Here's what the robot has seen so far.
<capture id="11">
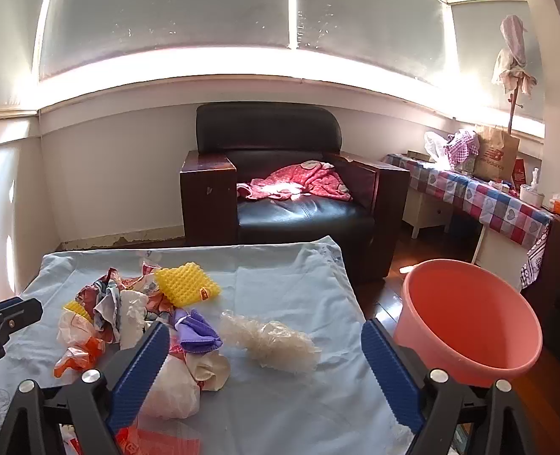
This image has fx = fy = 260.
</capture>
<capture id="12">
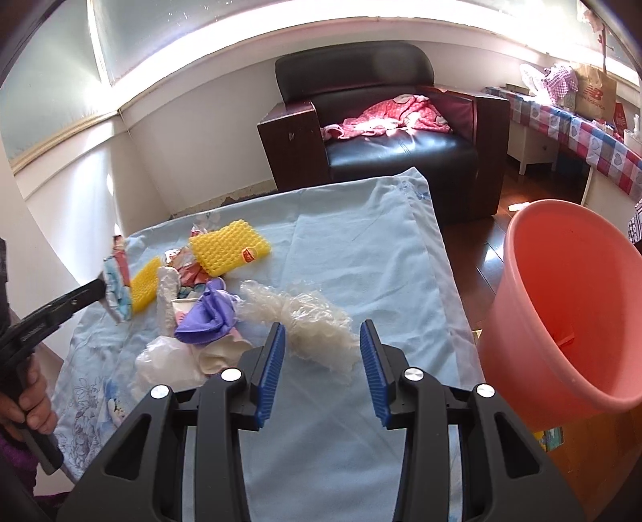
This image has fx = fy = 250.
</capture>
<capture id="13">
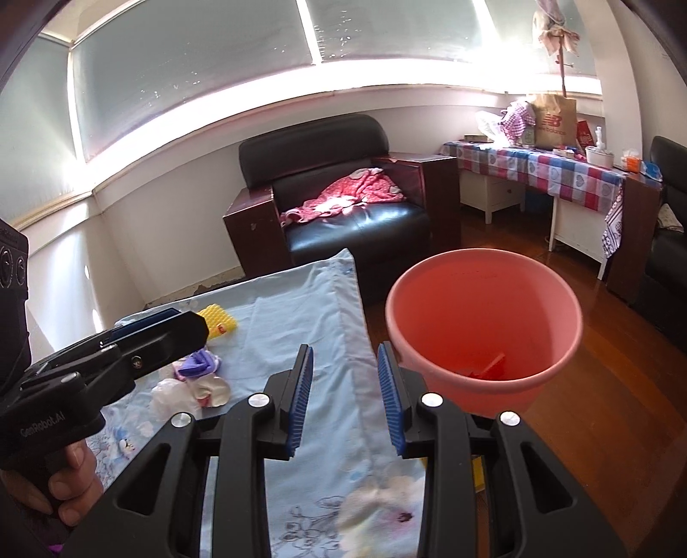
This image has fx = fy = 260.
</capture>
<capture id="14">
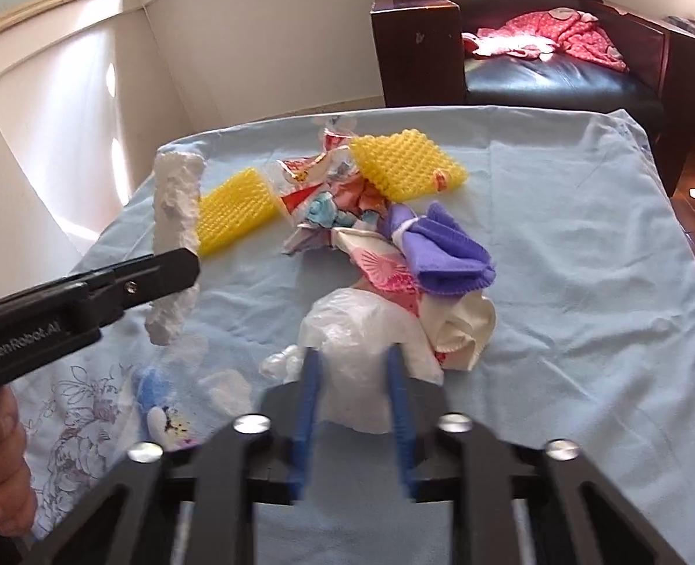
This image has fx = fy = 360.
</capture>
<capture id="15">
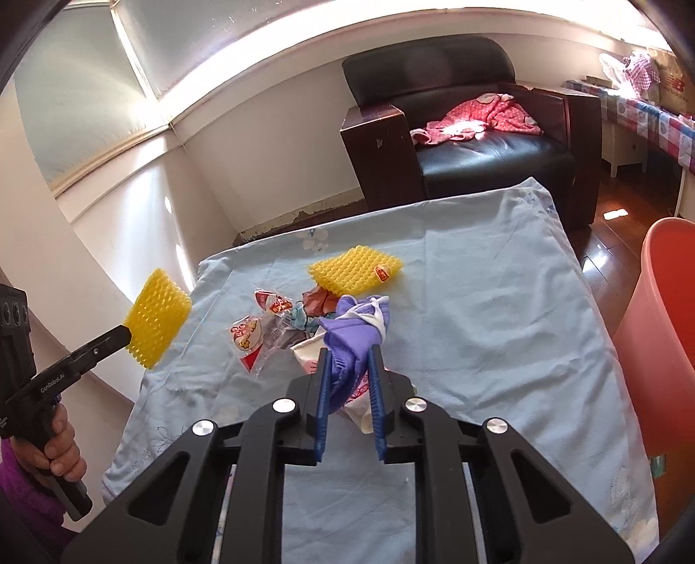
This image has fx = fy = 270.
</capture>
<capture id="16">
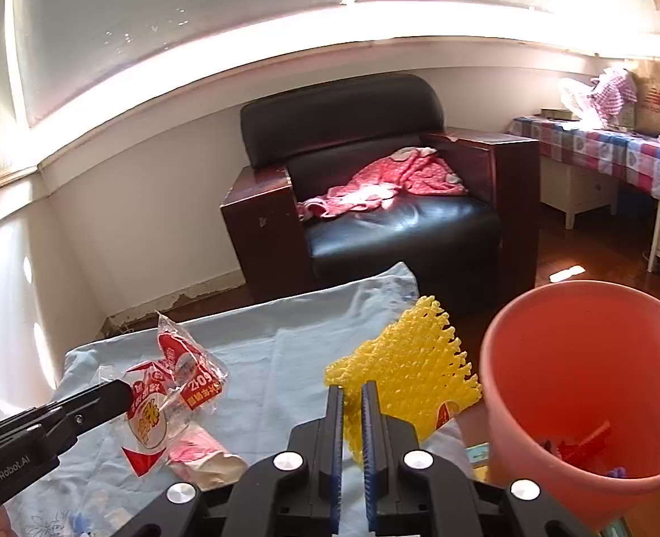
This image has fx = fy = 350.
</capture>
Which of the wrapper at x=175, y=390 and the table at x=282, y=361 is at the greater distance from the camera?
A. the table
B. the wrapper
A
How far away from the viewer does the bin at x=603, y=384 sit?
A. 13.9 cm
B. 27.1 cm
B
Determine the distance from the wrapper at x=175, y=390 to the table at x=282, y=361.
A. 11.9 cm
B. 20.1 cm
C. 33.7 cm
B
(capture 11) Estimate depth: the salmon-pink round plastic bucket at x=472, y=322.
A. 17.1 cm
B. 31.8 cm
B
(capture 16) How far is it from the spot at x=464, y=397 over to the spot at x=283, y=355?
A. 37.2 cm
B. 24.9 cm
B
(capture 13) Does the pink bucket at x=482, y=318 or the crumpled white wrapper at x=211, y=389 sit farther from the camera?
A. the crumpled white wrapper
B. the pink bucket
B
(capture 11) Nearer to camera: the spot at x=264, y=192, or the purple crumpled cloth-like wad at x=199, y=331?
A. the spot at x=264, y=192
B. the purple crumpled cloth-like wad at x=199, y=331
B
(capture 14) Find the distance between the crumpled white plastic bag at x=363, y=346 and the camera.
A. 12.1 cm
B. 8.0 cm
A
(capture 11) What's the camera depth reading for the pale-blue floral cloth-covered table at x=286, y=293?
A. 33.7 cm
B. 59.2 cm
A
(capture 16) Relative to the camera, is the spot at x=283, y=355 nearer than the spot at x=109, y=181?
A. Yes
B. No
A
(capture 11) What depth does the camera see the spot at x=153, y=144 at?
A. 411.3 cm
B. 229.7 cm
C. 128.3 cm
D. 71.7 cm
C
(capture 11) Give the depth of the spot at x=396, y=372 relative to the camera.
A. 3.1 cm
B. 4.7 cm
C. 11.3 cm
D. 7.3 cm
D
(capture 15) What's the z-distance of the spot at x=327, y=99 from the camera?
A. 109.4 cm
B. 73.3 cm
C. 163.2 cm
A
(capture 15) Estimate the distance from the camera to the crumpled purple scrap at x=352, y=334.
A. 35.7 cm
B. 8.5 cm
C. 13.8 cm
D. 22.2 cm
C
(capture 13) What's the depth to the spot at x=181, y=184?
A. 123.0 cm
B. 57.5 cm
A
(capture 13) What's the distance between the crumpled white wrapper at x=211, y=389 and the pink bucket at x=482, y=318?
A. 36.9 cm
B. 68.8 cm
A
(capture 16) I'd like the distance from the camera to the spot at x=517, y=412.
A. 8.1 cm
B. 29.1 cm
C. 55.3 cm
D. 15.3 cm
B
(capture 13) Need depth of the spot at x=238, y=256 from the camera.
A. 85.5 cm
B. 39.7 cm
A
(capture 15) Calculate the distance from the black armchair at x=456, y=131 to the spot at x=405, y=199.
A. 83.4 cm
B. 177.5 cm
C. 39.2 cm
C
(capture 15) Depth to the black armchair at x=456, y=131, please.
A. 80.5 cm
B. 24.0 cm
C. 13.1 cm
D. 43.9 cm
A
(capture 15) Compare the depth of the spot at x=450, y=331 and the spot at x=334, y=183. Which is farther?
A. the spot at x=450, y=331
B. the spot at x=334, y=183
B
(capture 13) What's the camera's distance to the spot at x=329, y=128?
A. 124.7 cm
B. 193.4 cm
A
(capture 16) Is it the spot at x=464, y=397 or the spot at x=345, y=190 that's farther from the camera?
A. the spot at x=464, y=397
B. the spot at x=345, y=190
B
